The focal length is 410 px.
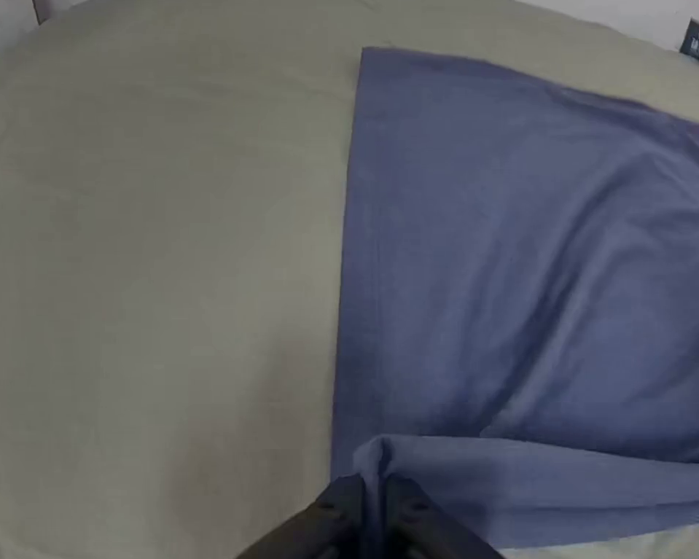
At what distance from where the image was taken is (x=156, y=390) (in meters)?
0.173

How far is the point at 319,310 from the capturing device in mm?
203

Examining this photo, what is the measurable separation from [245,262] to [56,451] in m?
0.138

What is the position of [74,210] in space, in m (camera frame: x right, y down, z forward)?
(-0.191, -0.051, 0.246)

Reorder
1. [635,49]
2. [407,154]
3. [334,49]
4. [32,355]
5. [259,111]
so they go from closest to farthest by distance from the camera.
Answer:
1. [32,355]
2. [407,154]
3. [259,111]
4. [334,49]
5. [635,49]

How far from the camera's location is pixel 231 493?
0.492 ft

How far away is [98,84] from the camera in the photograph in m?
0.382

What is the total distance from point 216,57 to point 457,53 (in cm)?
27.9

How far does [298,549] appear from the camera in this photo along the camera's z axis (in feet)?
0.239

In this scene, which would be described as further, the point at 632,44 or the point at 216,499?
the point at 632,44

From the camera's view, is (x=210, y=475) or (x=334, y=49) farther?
(x=334, y=49)

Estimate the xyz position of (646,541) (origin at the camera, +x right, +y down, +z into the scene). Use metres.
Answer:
(0.133, 0.117, 0.128)

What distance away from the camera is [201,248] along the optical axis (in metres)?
0.226

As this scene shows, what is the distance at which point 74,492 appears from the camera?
142 mm

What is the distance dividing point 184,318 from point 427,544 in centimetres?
16.3

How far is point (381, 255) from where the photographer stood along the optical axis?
0.746 feet

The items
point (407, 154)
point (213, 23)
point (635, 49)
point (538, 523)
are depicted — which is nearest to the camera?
point (538, 523)

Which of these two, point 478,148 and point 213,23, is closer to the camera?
point 478,148

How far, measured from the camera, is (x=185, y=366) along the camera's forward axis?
7.13 inches

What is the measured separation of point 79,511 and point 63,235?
17.4cm

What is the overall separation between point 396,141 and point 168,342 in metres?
0.207

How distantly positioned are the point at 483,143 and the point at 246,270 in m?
0.197

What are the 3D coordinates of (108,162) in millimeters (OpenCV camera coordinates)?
(-186, -93, 280)
